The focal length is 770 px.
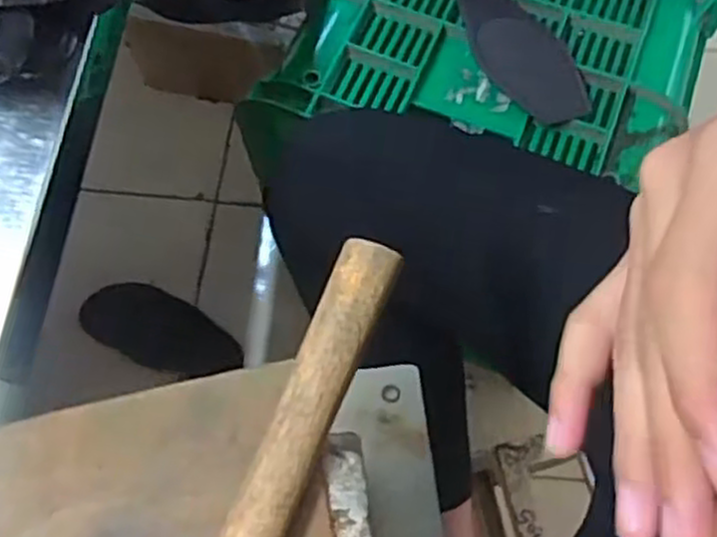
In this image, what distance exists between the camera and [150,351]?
1.21 metres

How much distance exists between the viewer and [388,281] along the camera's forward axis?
36.0cm

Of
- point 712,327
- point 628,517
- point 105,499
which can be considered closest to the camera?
point 712,327

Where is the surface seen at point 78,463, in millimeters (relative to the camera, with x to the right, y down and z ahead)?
(-118, 83, 348)

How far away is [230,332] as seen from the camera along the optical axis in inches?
47.95

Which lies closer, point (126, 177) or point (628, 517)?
point (628, 517)

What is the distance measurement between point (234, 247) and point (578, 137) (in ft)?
2.32

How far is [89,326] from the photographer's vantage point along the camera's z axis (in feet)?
4.09

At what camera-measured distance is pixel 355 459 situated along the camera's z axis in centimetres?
35.1

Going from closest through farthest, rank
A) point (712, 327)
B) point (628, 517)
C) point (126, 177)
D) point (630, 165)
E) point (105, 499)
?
point (712, 327)
point (628, 517)
point (105, 499)
point (630, 165)
point (126, 177)

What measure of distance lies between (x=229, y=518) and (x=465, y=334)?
302 millimetres

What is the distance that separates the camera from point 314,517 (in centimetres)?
33.8

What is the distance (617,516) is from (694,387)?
48mm

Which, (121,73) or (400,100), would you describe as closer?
(400,100)

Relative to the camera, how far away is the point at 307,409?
337 mm

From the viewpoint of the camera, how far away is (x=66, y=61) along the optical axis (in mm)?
475

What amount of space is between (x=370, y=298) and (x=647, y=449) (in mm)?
184

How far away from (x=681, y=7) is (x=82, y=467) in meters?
0.69

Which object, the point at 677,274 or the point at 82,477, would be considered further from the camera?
the point at 82,477

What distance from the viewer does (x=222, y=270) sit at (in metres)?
1.24

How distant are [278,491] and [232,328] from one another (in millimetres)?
910

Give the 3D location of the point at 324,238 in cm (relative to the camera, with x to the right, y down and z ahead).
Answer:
(-2.4, -2.4, 58.6)

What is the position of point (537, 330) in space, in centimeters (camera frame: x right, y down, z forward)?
(13.7, 4.6, 57.5)
